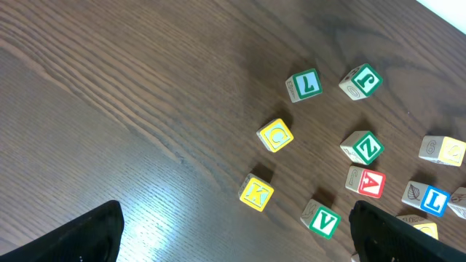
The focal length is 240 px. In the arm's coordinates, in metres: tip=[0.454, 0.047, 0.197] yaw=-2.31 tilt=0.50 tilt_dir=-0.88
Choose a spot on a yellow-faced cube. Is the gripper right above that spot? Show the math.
Yellow-faced cube: pixel (274, 134)
Where the gripper would land: (221, 164)
Error right in the image ≈ 0.060 m
Error up in the image ≈ 0.038 m
Image right, in the arm's axes = (cos(yaw), sin(yaw)) = (cos(-2.31), sin(-2.31)) = (-0.674, -0.739)
Image up, in the arm's axes = (-sin(yaw), cos(yaw)) = (0.739, -0.674)
Move = error right × image right + error up × image up = 0.060 × (-0.674, -0.739) + 0.038 × (0.739, -0.674) = (-0.012, -0.070) m
New position = tip + move = (0.454, 0.047) + (-0.012, -0.070) = (0.442, -0.023) m
Distance to move = √((-0.012)² + (-0.070)²) = 0.071 m
Lined up (within 0.02 m)? 0.071 ≥ 0.02, so no
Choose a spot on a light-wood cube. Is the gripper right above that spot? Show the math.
Light-wood cube: pixel (442, 149)
Where the gripper would land: (221, 164)
Error right in the image ≈ 0.267 m
Error up in the image ≈ 0.023 m
Image right, in the arm's axes = (cos(yaw), sin(yaw)) = (cos(-2.31), sin(-2.31)) = (-0.674, -0.739)
Image up, in the arm's axes = (-sin(yaw), cos(yaw)) = (0.739, -0.674)
Move = error right × image right + error up × image up = 0.267 × (-0.674, -0.739) + 0.023 × (0.739, -0.674) = (-0.163, -0.213) m
New position = tip + move = (0.454, 0.047) + (-0.163, -0.213) = (0.291, -0.166) m
Distance to move = √((-0.163)² + (-0.213)²) = 0.268 m
Lined up (within 0.02 m)? 0.268 ≥ 0.02, so no
